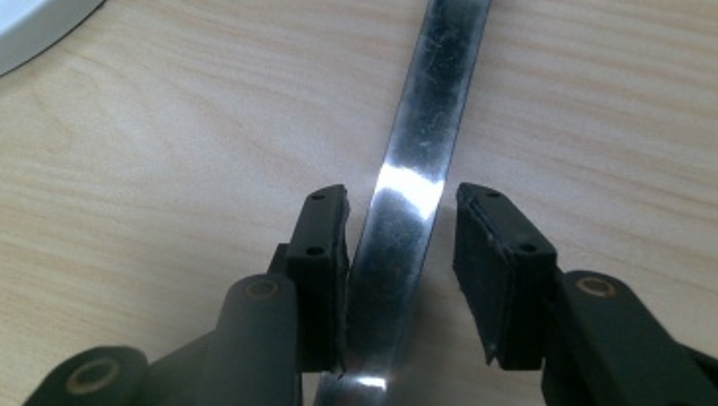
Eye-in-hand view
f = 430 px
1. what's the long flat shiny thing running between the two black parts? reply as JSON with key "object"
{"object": "flat metal strip"}
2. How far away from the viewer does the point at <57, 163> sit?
5.1 in
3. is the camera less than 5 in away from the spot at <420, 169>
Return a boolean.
True
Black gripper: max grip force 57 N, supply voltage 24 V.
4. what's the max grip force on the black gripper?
The black gripper's max grip force is 57 N.
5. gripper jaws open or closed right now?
open
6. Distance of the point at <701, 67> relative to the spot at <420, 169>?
3.8 in
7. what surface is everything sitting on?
light wood-grain surface
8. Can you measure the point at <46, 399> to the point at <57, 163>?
4.0 in
